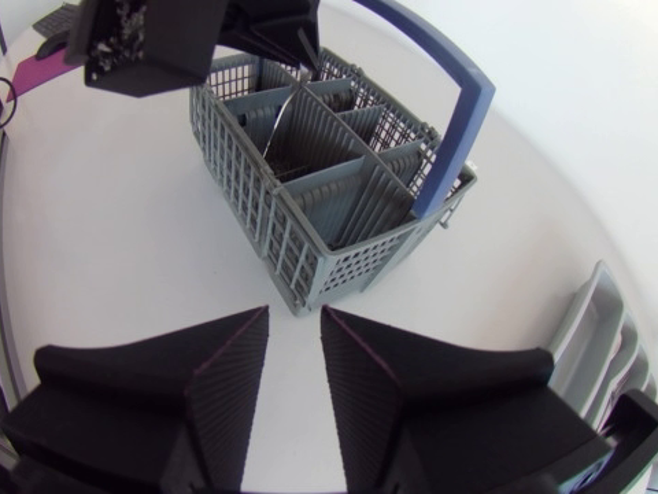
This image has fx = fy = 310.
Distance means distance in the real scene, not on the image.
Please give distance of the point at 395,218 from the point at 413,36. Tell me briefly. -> Straight line: 4.7 inches.
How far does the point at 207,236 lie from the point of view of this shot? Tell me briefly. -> Depth: 10.9 inches.
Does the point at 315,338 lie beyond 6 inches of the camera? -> yes
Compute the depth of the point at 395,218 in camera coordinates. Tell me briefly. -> 8.2 inches from the camera.
